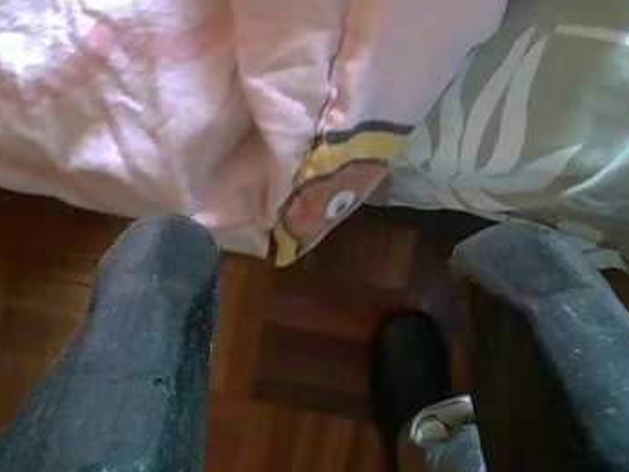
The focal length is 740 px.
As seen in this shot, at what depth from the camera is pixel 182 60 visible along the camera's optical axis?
0.713 feet

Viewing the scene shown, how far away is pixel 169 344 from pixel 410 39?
15.3cm

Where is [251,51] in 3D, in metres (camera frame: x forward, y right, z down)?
(0.208, -0.018, -0.053)

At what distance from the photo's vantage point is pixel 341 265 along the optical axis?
663mm

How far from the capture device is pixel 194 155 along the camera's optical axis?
0.230 metres

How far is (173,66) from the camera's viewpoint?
218 mm

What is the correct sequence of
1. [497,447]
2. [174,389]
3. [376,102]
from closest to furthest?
[174,389] < [497,447] < [376,102]

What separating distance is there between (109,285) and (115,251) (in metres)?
0.011

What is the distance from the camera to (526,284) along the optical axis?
8.0 cm

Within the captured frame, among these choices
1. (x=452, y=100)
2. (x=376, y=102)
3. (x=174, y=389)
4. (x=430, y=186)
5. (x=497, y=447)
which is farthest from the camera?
(x=430, y=186)

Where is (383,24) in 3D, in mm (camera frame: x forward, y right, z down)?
(198, 18, -57)

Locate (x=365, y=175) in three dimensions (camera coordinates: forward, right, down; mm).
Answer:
(233, 16, -19)

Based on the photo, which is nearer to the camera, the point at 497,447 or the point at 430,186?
the point at 497,447

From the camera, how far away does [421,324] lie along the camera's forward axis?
2.159 ft

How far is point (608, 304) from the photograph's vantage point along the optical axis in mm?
75

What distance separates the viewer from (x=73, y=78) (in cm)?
22.8

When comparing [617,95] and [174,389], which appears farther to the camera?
[617,95]

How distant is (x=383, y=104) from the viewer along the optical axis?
210mm

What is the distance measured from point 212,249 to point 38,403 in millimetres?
35

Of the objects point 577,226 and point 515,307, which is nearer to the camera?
point 515,307

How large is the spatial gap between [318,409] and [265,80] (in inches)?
19.91

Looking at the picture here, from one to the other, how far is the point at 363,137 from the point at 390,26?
0.111ft

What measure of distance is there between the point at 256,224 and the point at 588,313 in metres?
0.176
